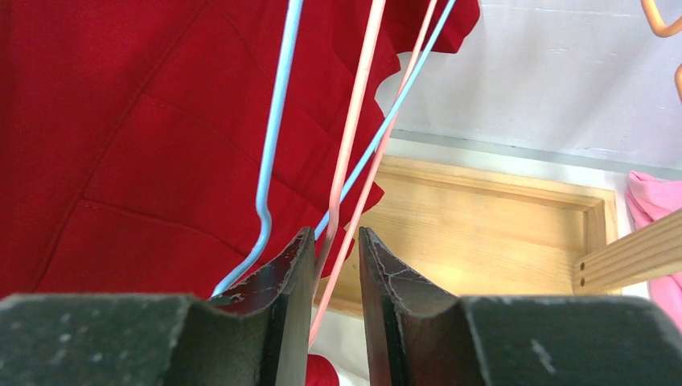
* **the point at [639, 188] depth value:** 47 centimeters
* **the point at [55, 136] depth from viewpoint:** 11 centimeters
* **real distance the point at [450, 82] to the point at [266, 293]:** 48 centimeters
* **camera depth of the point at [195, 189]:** 17 centimeters
